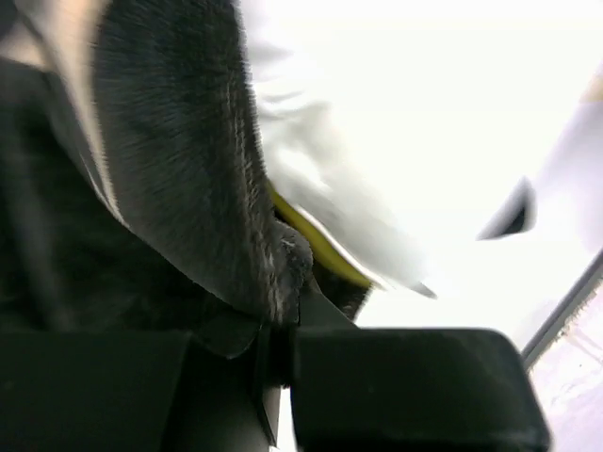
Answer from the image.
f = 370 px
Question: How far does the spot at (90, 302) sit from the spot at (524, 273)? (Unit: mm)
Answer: Around 331 millimetres

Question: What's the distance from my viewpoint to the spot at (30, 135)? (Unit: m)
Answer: Around 0.183 metres

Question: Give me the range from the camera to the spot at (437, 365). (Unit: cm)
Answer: Around 3.4 centimetres

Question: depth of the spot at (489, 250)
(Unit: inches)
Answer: Around 11.8 inches

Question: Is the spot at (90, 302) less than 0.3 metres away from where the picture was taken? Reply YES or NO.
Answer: YES

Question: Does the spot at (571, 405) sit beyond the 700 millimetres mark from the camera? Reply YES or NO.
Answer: NO

